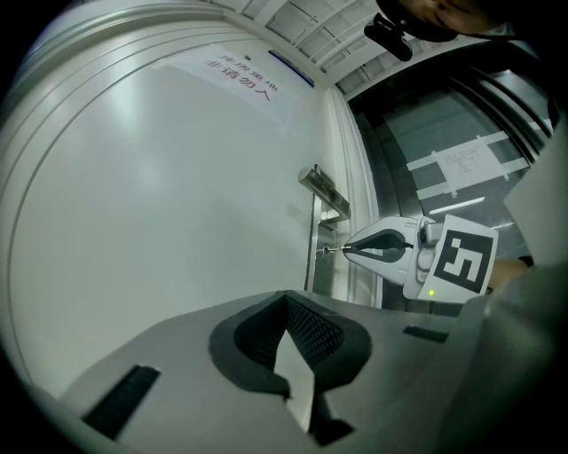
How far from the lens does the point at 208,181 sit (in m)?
0.15

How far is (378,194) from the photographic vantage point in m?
0.52

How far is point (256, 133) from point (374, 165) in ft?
2.17

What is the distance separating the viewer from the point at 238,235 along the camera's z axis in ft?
0.52

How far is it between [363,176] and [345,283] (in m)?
0.33

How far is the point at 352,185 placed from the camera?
1.087 feet

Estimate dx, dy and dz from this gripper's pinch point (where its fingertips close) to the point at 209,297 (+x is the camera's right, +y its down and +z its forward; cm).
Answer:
(-8.8, 2.5, 1.4)

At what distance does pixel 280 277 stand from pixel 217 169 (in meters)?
0.17

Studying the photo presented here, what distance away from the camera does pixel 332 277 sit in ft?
0.80

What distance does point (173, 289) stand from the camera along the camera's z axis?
104mm

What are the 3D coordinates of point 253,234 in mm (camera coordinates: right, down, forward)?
(-40, 12, 172)

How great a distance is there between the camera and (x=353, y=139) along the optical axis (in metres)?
0.43

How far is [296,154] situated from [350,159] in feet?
0.71

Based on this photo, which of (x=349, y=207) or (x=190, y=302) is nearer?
(x=190, y=302)

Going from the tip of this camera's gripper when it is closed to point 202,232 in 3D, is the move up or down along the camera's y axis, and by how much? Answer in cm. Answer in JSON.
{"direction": "up", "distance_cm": 4.5}

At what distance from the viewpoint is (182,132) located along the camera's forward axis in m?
0.13

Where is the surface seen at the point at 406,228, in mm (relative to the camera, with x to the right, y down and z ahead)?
(170, 4, 146)

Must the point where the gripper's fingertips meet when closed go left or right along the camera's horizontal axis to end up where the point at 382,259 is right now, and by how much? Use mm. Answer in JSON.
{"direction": "right", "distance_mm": 130}

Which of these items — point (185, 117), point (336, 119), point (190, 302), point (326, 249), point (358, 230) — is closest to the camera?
point (190, 302)

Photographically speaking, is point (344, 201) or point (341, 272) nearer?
point (344, 201)

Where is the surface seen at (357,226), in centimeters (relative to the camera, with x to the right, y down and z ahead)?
(17.3, 0.3, 29.2)

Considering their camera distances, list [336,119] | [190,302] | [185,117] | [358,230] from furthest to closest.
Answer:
[336,119]
[358,230]
[185,117]
[190,302]

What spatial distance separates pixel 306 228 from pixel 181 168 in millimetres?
207

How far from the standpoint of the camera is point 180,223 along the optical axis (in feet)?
0.40

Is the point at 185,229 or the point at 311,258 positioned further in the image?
the point at 311,258

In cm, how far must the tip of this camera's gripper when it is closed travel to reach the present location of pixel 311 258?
12.1

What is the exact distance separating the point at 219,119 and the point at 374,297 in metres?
0.47
